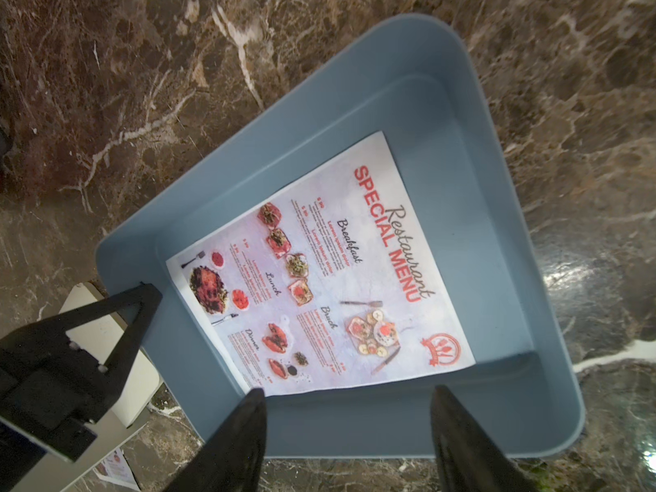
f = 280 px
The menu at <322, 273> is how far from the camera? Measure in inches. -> 7.4 inches
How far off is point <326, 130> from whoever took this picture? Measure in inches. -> 6.3 inches
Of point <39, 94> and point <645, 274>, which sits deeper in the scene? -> point <39, 94>
